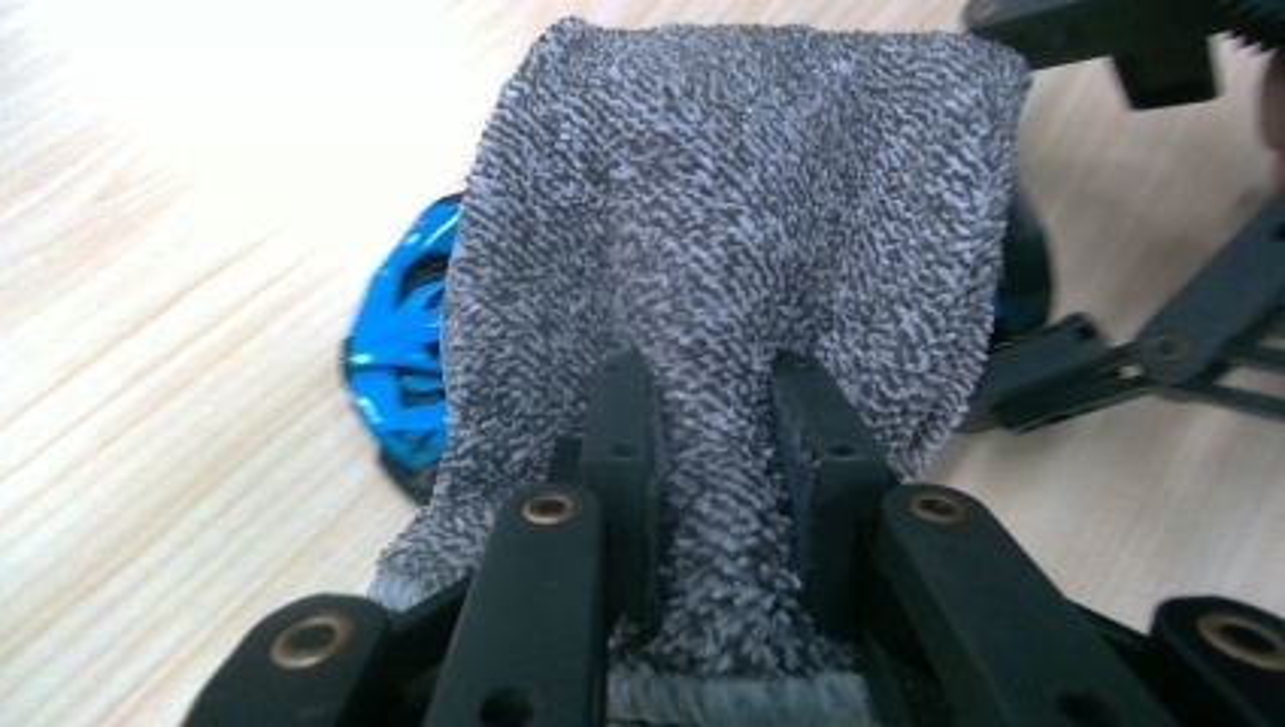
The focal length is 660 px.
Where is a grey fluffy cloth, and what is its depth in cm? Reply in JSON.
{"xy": [737, 192], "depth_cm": 9.9}
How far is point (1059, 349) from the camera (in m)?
0.122
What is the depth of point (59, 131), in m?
0.204
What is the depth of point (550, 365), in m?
0.104
